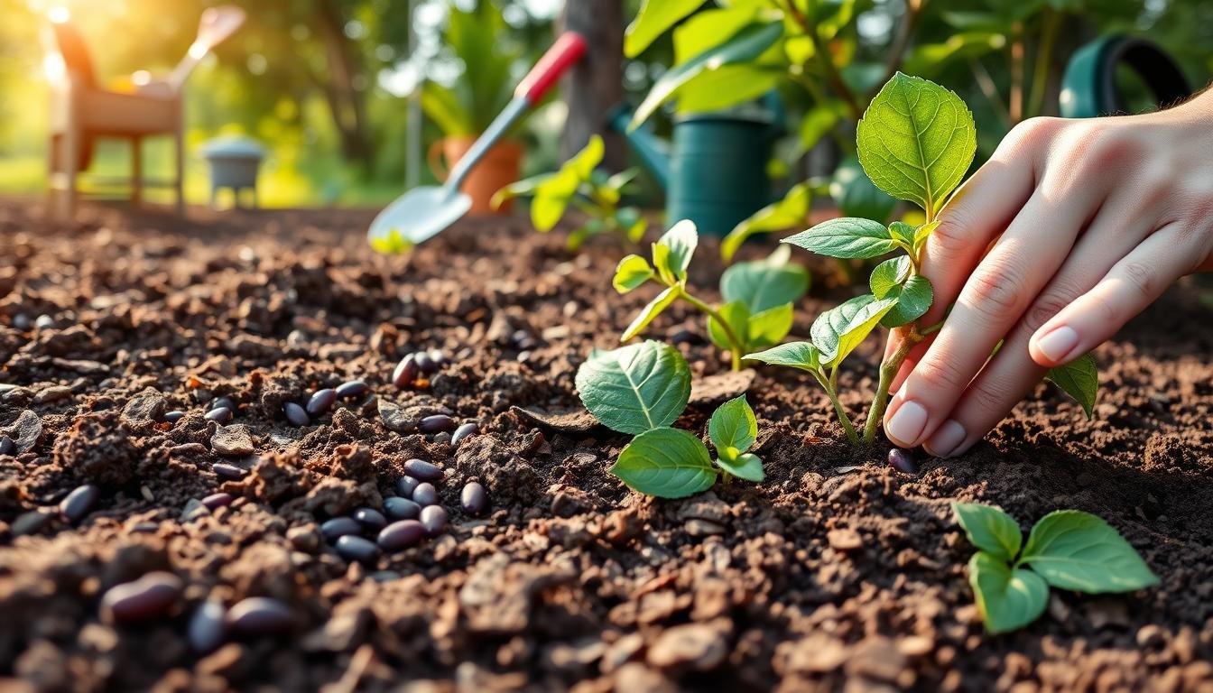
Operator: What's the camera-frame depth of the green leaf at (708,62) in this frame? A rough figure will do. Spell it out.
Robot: five hundred five millimetres
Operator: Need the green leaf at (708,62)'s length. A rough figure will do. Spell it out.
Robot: eighty-nine millimetres
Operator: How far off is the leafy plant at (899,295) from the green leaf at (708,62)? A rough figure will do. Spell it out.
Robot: two hundred fifteen millimetres
